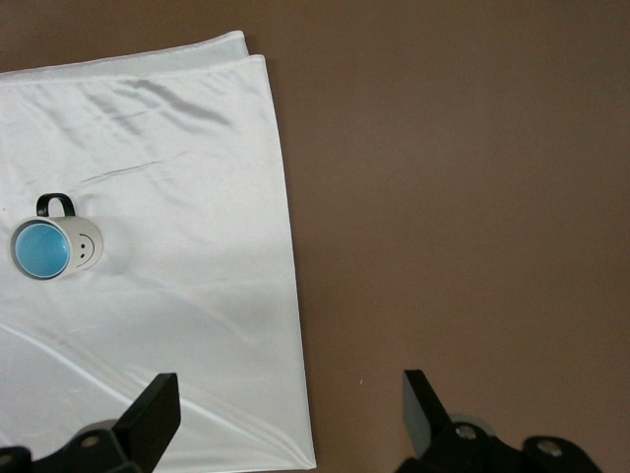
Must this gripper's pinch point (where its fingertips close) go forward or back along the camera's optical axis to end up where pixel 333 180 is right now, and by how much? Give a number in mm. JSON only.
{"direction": "forward", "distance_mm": 427}

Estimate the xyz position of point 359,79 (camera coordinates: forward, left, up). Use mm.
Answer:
(571, -64, 239)

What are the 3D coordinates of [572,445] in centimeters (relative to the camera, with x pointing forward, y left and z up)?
(9.6, -6.5, -5.3)

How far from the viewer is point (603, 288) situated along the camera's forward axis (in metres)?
0.60

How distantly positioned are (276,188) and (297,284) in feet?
0.51

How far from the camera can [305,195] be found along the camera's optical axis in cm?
59.5

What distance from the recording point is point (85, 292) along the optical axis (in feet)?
2.05

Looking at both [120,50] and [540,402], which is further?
[540,402]

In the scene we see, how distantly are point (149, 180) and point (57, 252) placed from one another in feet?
0.55

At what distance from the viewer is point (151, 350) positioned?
0.63 metres

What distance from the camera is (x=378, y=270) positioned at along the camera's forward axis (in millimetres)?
606

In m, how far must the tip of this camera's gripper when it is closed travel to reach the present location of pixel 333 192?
0.45

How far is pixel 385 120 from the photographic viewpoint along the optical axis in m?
0.58

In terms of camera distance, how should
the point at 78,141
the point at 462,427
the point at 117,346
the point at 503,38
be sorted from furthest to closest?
the point at 117,346
the point at 78,141
the point at 503,38
the point at 462,427

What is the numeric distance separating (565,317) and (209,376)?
590 mm

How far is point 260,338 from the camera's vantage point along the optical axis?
0.62 meters

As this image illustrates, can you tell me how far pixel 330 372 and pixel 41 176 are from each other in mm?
562

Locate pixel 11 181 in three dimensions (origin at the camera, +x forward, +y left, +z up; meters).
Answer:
(0.604, 0.490, 0.090)

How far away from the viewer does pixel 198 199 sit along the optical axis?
23.61 inches

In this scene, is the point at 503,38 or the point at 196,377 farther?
the point at 196,377

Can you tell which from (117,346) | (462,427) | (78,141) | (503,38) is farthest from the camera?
(117,346)

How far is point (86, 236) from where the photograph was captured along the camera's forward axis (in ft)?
1.87

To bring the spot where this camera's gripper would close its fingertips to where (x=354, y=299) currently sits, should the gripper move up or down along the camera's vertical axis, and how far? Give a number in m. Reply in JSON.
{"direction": "down", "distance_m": 0.038}

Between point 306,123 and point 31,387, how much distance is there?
0.65 m

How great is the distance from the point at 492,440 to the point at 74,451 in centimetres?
11.1

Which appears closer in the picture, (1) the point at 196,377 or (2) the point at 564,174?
(2) the point at 564,174

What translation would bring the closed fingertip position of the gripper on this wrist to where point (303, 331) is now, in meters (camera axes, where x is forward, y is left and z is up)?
(0.458, 0.011, -0.093)
